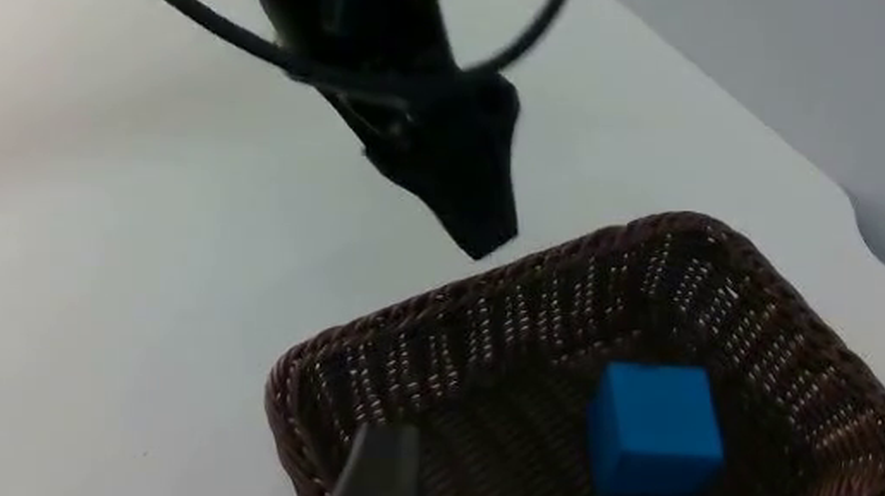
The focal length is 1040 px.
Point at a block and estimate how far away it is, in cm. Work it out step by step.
Pixel: (657, 435)
Endpoints: (588, 432), (719, 432)
Apparent size = 719 − 588 = 131 px
True size ≈ 6.6 cm
Depth = focal length × true size / apparent size = 1040 × 6.6 / 131 = 52.4 cm
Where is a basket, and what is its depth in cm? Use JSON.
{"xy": [346, 364], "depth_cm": 52.9}
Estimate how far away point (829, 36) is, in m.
0.705
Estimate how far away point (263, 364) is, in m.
0.590
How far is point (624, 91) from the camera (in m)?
0.784
